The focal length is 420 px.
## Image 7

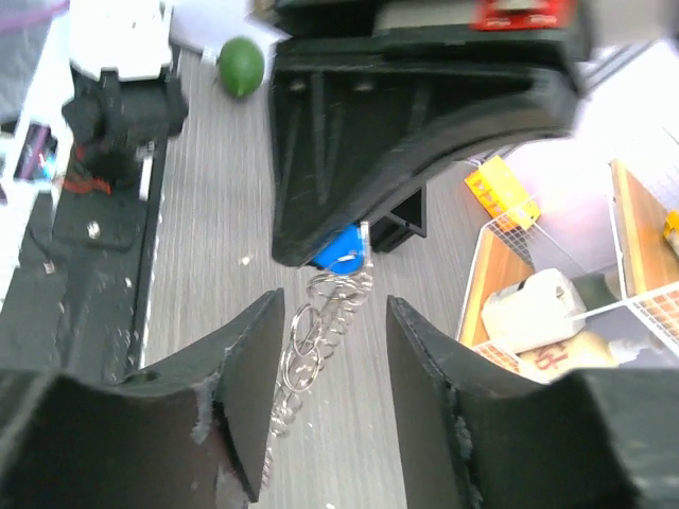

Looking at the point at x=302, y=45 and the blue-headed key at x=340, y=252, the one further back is the blue-headed key at x=340, y=252.
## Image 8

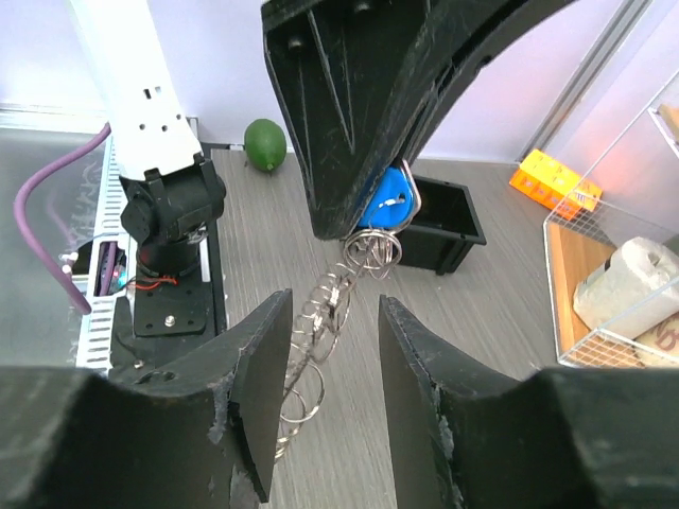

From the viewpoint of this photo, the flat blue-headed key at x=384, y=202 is 15.2 cm away.
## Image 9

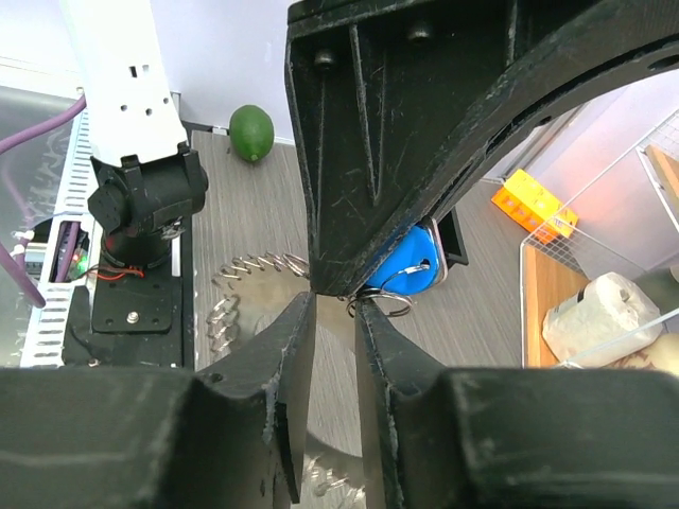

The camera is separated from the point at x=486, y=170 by 12.7 cm.
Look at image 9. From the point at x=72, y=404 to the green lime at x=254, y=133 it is 57.9 cm.
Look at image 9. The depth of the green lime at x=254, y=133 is 57.4 cm.
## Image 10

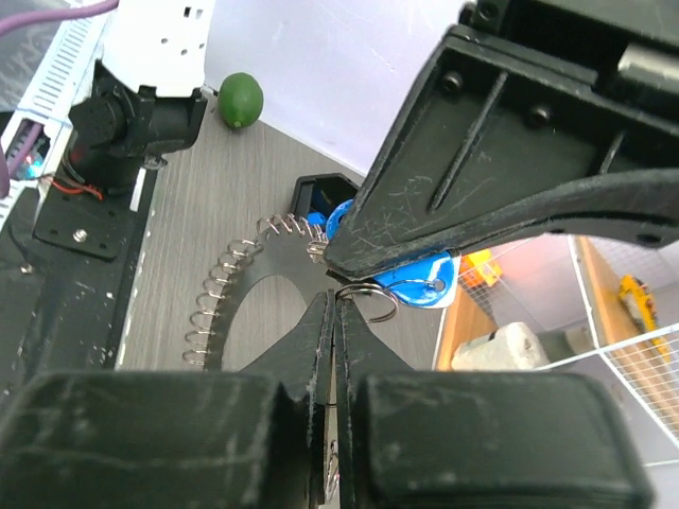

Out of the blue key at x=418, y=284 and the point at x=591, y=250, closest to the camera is the blue key at x=418, y=284.
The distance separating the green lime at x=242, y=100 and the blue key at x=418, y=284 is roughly 52.3 cm.
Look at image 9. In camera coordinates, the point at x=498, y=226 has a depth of 76.0 cm.
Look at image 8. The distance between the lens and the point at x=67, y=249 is 46.4 cm.
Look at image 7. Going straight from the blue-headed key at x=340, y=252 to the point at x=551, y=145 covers 85.1 cm.
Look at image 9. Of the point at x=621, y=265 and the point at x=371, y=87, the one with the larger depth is the point at x=621, y=265.
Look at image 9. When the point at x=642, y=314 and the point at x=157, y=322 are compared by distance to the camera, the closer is the point at x=157, y=322.
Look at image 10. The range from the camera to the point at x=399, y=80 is 71.9 cm.
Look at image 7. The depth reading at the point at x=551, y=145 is 86.2 cm.
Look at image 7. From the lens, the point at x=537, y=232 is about 84.6 cm away.
